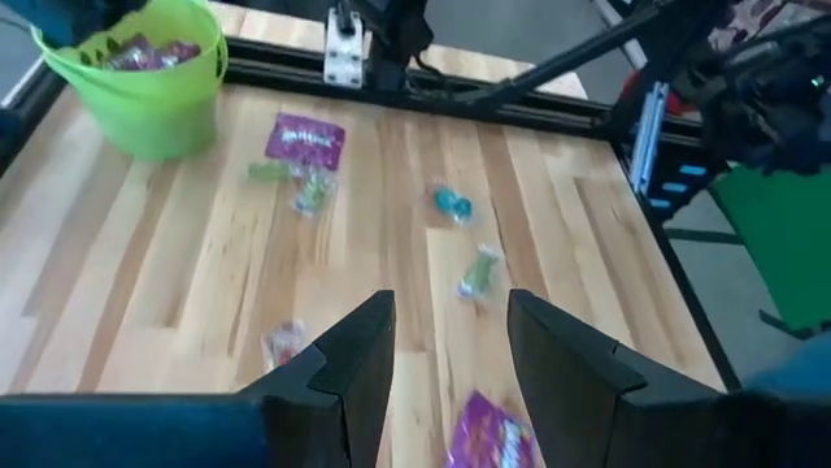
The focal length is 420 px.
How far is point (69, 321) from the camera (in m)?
0.330
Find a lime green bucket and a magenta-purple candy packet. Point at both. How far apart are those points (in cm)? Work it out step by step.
Lime green bucket: at (151, 108), depth ≈ 37.7 cm
Magenta-purple candy packet: at (307, 138), depth ≈ 50.3 cm
Gap in the image plane ≈ 10.9 cm
Depth gap = 50.3 − 37.7 = 12.6 cm
Total distance = √(gap in the image plane² + depth gap²) = √(10.9² + 12.6²) = 16.7 cm
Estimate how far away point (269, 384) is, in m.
0.061
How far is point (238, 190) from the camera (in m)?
0.442
